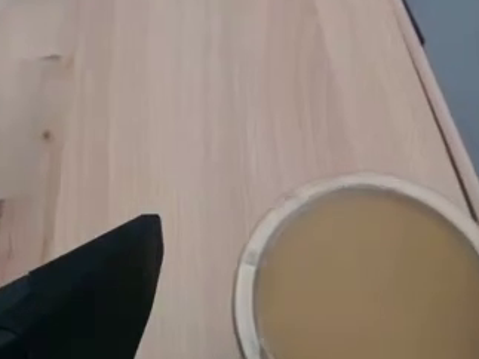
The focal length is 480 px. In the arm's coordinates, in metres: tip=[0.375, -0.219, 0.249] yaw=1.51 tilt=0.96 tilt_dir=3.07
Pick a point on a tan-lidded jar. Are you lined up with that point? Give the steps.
Tan-lidded jar: at (374, 295)
Going straight down, the gripper lands at: (333, 238)
Error right in the image ≈ 0.008 m
Error up in the image ≈ -0.013 m
Image right, in the arm's axes = (cos(yaw), sin(yaw)) = (cos(1.51), sin(1.51)) = (0.061, 0.998)
Image up, in the arm's axes = (-sin(yaw), cos(yaw)) = (-0.998, 0.061)
Move = error right × image right + error up × image up = 0.008 × (0.061, 0.998) + (-0.013) × (-0.998, 0.061) = (0.013, 0.007) m
New position = tip + move = (0.375, -0.219) + (0.013, 0.007) = (0.388, -0.212) m
Distance to move = √(0.013² + 0.007²) = 0.015 m
Lined up (within 0.02 m)? 0.015 < 0.02, so yes
